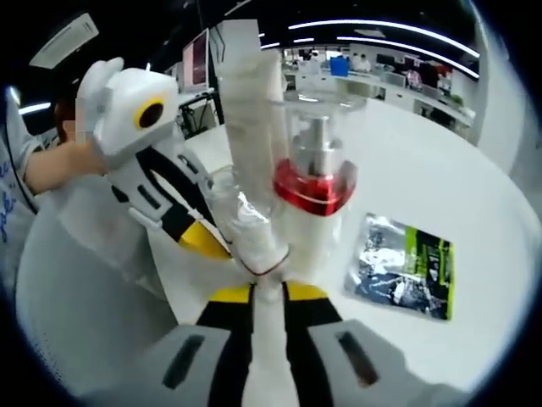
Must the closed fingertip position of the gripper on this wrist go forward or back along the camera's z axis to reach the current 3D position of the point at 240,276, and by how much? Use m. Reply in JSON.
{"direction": "forward", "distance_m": 0.051}

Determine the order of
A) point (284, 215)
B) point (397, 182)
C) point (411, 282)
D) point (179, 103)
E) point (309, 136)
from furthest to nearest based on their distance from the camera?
1. point (179, 103)
2. point (397, 182)
3. point (411, 282)
4. point (284, 215)
5. point (309, 136)

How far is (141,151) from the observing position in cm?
12.2

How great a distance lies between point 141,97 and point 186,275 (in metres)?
0.189

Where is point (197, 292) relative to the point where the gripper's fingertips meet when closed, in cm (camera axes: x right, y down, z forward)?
(-9.1, 4.4, 3.9)

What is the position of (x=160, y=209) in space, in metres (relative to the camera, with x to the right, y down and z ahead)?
(-0.086, 0.005, 0.122)

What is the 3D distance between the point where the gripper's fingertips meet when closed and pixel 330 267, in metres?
0.072

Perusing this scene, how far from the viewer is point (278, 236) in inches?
3.70

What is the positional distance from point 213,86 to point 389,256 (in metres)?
0.677

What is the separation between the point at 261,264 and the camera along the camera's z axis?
0.098 metres

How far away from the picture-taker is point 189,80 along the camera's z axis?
0.582m

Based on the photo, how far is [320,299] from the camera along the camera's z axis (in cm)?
8.4

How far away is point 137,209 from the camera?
11.0cm

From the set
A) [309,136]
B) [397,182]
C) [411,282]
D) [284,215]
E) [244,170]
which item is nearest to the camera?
[309,136]

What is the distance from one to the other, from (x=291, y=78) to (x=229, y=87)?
131.23 inches

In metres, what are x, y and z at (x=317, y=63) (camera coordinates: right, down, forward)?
(0.774, -2.282, 2.174)

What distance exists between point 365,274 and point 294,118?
16.9 centimetres

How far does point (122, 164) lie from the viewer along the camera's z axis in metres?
0.107

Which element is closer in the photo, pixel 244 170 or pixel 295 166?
pixel 295 166

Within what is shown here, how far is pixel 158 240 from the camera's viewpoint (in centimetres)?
22.7

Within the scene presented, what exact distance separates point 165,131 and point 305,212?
0.139 metres

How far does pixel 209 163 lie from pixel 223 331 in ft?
1.193

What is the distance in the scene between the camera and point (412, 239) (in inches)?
6.73

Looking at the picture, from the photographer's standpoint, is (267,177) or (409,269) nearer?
(267,177)

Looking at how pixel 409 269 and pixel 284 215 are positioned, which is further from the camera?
pixel 409 269

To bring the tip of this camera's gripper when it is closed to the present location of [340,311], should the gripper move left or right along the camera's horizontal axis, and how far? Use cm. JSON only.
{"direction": "right", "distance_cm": 5.6}

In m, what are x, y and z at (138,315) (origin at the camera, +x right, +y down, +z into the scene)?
(-0.160, 0.138, 0.138)
